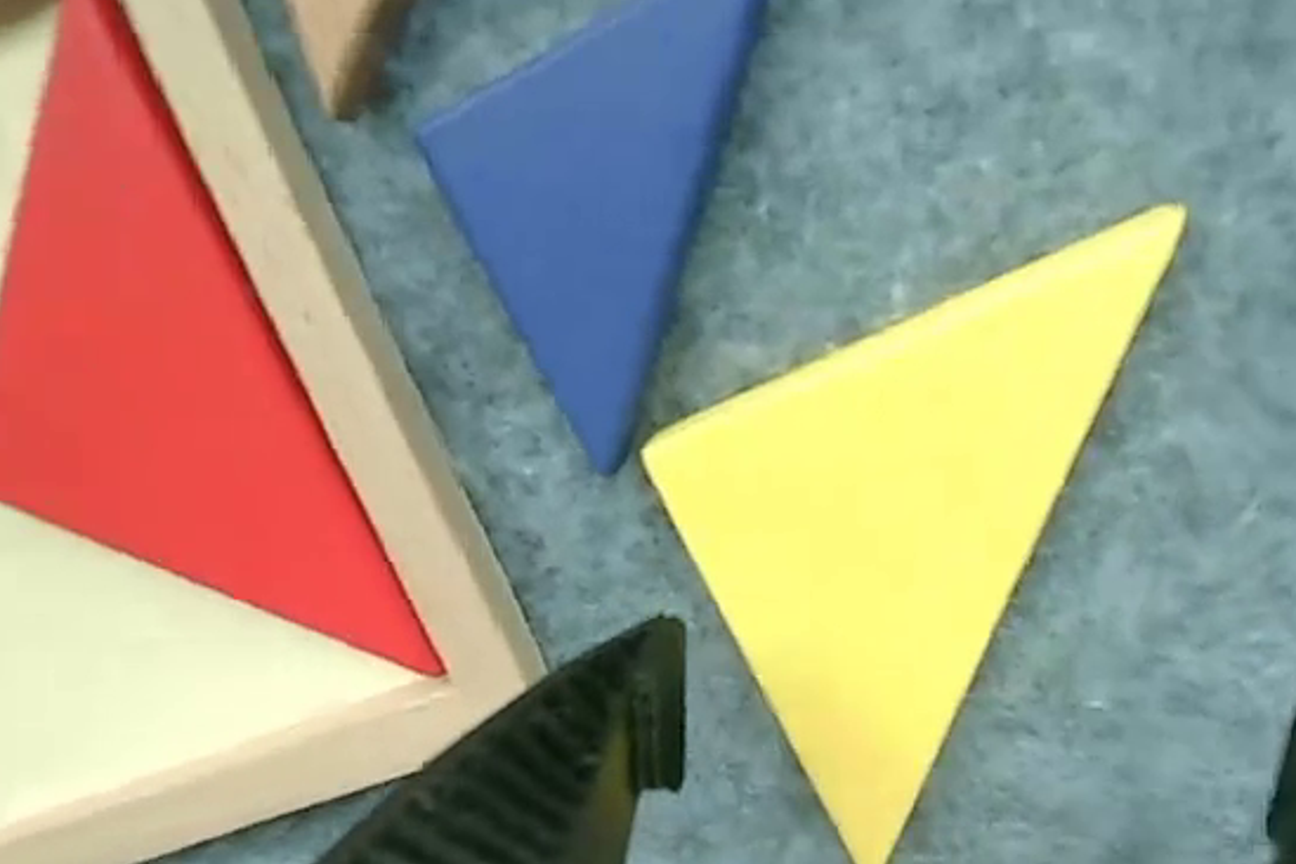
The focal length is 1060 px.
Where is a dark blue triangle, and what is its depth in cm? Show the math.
Location: (603, 175)
Edges: (431, 120), (701, 205)
Size in the image = sqrt((701 - 431)^2 + (205 - 120)^2) = 283 px
True size ≈ 3.2 cm
Distance = focal length * true size / size in the image = 1060 * 3.2 / 283 = 12.0 cm
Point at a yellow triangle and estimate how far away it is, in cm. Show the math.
Location: (914, 522)
Edges: (723, 401), (1032, 547)
Size in the image = sqrt((1032 - 723)^2 + (547 - 401)^2) = 342 px
True size ≈ 4.2 cm
Distance = focal length * true size / size in the image = 1060 * 4.2 / 342 = 13.0 cm
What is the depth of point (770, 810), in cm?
15.3
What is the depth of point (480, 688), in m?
0.14
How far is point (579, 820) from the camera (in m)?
0.09
